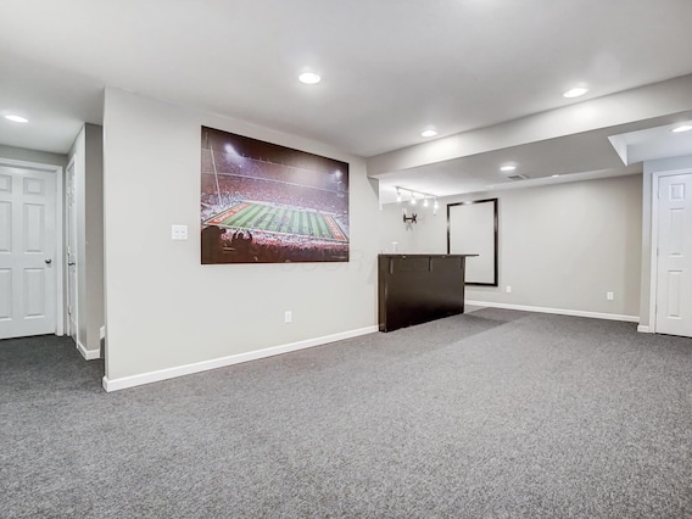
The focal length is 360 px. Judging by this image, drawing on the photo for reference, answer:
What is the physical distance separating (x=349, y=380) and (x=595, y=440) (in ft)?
5.40

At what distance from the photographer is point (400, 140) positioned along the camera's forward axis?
400 centimetres

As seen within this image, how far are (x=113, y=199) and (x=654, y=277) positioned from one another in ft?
19.9

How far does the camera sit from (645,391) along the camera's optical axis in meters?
2.60

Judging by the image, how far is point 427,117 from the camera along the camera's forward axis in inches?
131

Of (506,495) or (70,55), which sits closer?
(506,495)

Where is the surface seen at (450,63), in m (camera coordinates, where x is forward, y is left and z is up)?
(2.39, -0.70, 1.30)

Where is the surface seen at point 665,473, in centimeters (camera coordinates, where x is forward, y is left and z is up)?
(162, -147, -98)

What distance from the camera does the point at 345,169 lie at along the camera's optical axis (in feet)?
14.5

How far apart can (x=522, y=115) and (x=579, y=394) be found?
237cm

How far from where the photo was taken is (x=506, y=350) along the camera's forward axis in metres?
3.76

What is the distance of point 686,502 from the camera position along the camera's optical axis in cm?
143

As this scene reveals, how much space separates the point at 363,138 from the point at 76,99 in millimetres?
2544

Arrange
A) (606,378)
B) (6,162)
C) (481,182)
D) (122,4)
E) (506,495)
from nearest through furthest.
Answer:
(506,495) < (122,4) < (606,378) < (6,162) < (481,182)

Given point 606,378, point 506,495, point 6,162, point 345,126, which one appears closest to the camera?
point 506,495

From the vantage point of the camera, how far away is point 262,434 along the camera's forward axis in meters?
2.04

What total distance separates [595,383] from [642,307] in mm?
2822

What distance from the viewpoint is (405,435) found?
200cm

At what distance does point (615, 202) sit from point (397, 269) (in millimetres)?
3682

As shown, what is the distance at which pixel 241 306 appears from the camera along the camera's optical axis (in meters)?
3.47

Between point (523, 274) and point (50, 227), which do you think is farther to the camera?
point (523, 274)

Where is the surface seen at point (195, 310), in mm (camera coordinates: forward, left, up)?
(3172, 1300, -439)

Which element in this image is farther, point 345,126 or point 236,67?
point 345,126
